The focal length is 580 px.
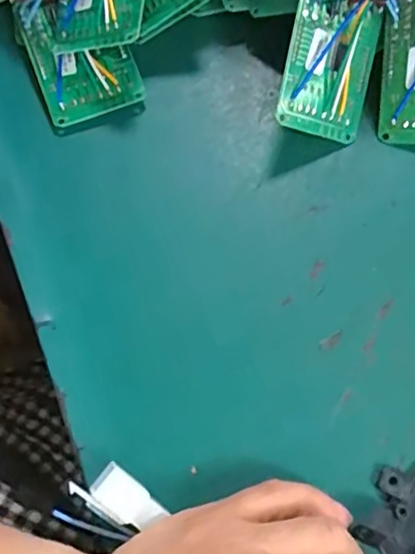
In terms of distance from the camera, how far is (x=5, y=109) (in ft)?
1.00

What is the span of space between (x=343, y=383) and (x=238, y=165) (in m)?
0.12

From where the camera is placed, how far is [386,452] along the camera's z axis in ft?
0.80

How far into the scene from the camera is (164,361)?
26.0 centimetres

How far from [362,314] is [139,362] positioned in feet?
0.34

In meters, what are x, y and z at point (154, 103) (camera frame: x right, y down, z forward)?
(-0.027, -0.089, 0.299)

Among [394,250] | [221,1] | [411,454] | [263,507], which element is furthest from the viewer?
[221,1]

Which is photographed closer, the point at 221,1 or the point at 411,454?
the point at 411,454

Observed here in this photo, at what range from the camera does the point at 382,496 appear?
0.24m

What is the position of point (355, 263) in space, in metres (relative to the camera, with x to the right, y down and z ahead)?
(0.069, -0.006, 0.270)

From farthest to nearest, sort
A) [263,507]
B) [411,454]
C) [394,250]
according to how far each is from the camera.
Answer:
[394,250] → [411,454] → [263,507]

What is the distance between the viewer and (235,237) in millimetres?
277

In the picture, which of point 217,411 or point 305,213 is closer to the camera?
point 217,411

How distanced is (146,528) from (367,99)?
219mm

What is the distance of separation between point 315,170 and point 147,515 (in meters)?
0.17

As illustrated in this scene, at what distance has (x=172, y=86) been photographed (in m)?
0.30

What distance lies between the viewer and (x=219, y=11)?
0.31 meters

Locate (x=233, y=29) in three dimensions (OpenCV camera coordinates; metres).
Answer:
(0.014, -0.132, 0.309)

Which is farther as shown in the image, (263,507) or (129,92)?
(129,92)

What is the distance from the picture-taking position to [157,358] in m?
0.26

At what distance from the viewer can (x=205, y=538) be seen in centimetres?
20.4

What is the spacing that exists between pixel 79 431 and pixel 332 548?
11.0cm
